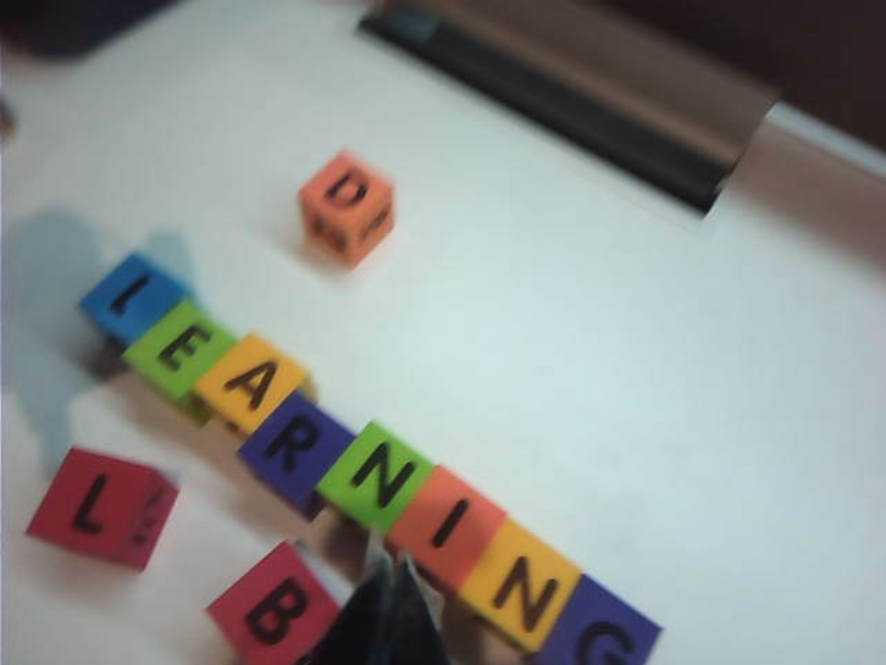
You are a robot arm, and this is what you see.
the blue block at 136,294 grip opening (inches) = 2.0
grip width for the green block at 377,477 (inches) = 1.9
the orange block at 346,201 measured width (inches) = 3.0
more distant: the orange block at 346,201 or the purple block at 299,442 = orange block
